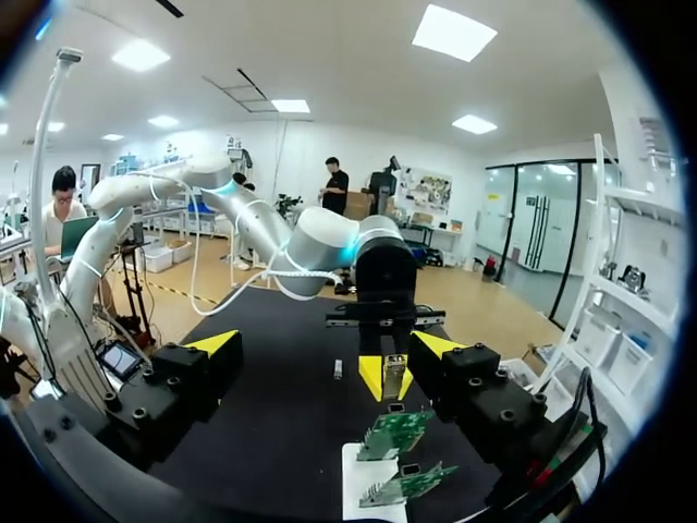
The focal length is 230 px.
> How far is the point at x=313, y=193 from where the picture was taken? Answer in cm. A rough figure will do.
About 422 centimeters from the camera.
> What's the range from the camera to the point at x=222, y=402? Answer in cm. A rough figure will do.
30 centimeters.
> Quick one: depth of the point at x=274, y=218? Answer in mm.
I'd say 493 millimeters.
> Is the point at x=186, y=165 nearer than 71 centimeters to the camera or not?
Yes
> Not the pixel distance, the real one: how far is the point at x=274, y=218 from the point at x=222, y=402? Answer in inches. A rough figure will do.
15 inches
